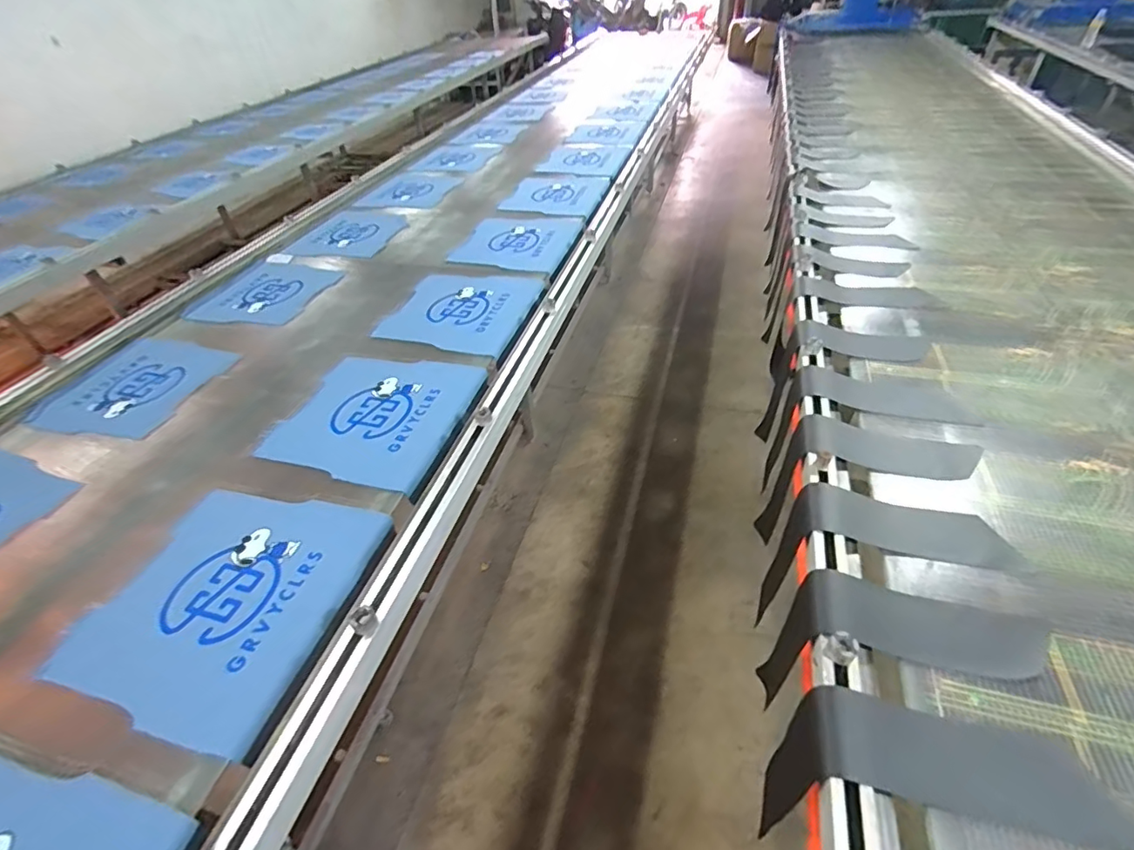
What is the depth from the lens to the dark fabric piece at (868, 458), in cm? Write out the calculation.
Edges: (756, 520), (982, 450)
Actual span across the line of sight: about 51.8 cm
Span in pixels = sqrt((982 - 756)^2 + (520 - 450)^2) = 237 px
Focal length: about 520 px
Depth = focal length * actual span / span in pixels = 520 * 51.8 / 237 = 113.7 cm
